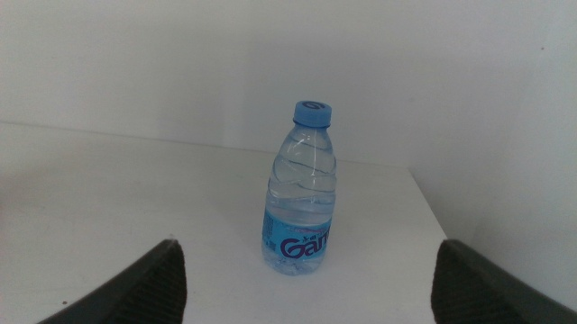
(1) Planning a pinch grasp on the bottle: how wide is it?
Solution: 6.2 cm
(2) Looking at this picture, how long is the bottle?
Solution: 16.3 cm
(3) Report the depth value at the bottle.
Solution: 35.7 cm
